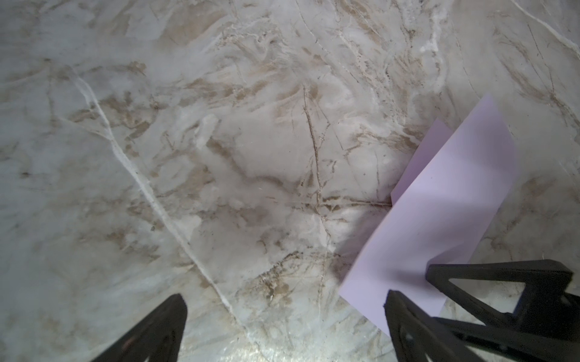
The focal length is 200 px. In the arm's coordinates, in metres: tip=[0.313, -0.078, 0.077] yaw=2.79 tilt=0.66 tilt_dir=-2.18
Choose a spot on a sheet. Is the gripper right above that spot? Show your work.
Sheet: pixel (439, 203)
Where the gripper would land: (266, 275)
Gap right in the picture ~ 0.145 m
Gap up in the picture ~ 0.052 m
Picture right, in the arm's axes = (cos(yaw), sin(yaw)) = (cos(2.79), sin(2.79)) = (-0.939, 0.344)
Picture up, in the arm's axes = (-sin(yaw), cos(yaw)) = (-0.344, -0.939)
Move = gap right * picture right + gap up * picture up = 0.145 * (-0.939, 0.344) + 0.052 * (-0.344, -0.939) = (-0.154, 0.001) m
Goal = tip + move = (0.313, -0.078) + (-0.154, 0.001) = (0.159, -0.077) m
Distance to move = sqrt((-0.154)**2 + 0.001**2) = 0.154 m
Lined up (within 0.02 m)? 0.154 >= 0.02, so no
